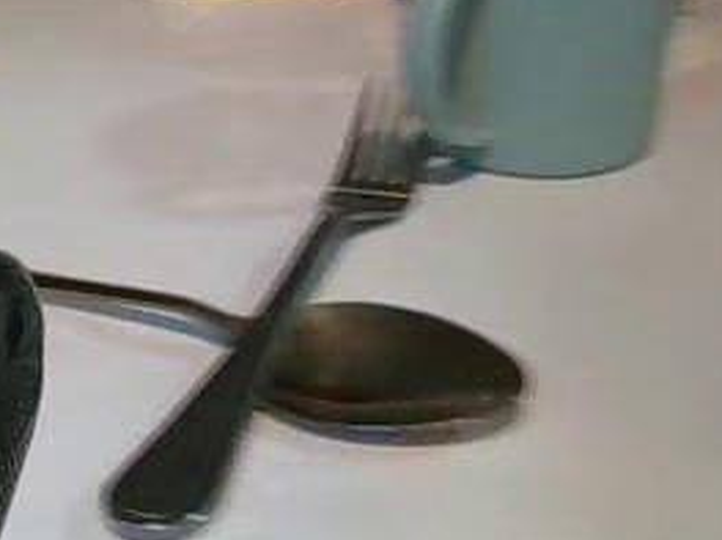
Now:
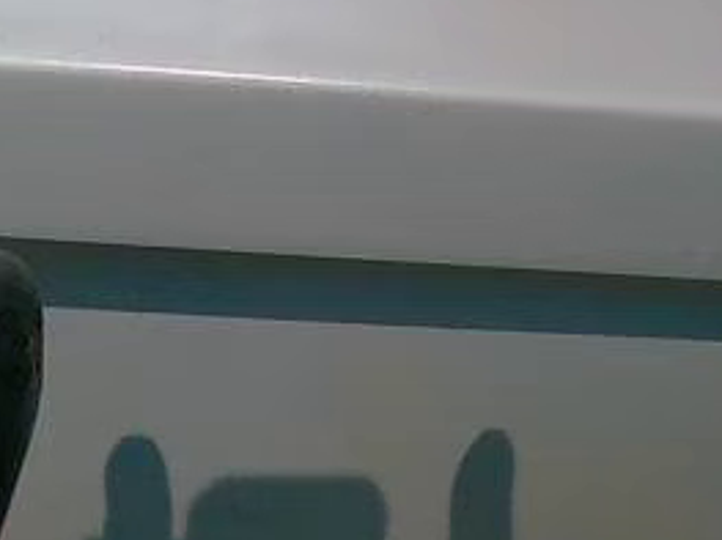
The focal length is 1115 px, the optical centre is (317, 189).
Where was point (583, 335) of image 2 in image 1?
out of view
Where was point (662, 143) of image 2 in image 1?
out of view
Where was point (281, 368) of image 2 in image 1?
out of view
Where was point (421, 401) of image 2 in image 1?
out of view
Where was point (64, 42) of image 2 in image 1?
out of view
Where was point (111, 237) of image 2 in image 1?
out of view
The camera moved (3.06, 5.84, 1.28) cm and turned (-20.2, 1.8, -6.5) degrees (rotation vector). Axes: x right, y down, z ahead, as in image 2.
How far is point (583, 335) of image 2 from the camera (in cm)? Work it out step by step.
In image 1: out of view, so can't triangulate
Estimated depth ≈ 21.1 cm
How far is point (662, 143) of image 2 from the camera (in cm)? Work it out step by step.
In image 1: out of view, so can't triangulate
Estimated depth ≈ 16.4 cm
